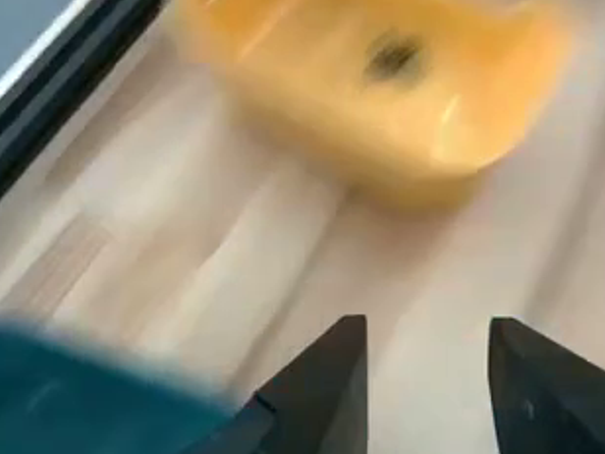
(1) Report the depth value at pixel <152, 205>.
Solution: About 30.1 cm
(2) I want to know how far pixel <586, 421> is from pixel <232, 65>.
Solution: About 22.8 cm
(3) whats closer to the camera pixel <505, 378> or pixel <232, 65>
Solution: Pixel <505, 378>
